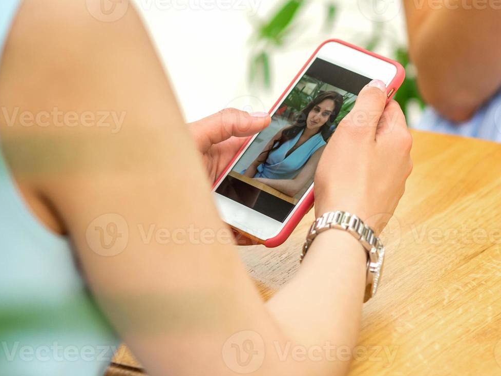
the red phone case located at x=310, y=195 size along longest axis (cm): 13.5
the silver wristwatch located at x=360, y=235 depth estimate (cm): 63.2
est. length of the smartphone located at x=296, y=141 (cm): 14.0
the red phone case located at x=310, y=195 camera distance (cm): 69.5
